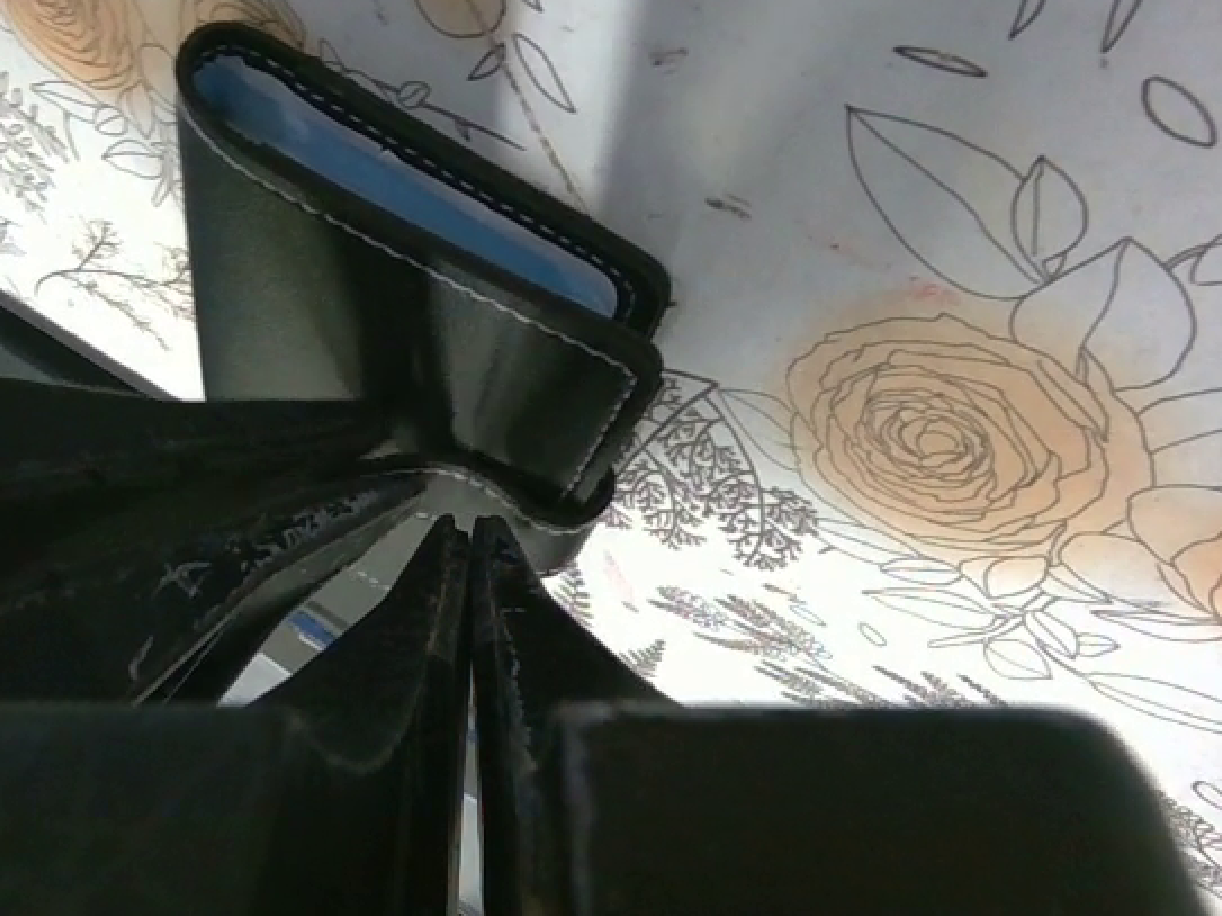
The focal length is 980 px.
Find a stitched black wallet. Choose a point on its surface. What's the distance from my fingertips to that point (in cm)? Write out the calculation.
Where the fingertips would meet: pixel (472, 534), depth ≈ 14.9 cm
Stitched black wallet: pixel (410, 289), depth ≈ 12.6 cm
Forward = object depth - fingertip depth = 12.6 - 14.9 = -2.3 cm
Right of the fingertips ≈ -0.8 cm
Down from the fingertips ≈ -3.4 cm
Total distance = √(forward² + right² + down²) = √((-2.3)² + (-0.8)² + (-3.4)²) = 4.2 cm
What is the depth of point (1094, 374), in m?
0.099
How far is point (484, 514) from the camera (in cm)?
15.0
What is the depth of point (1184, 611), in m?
0.114
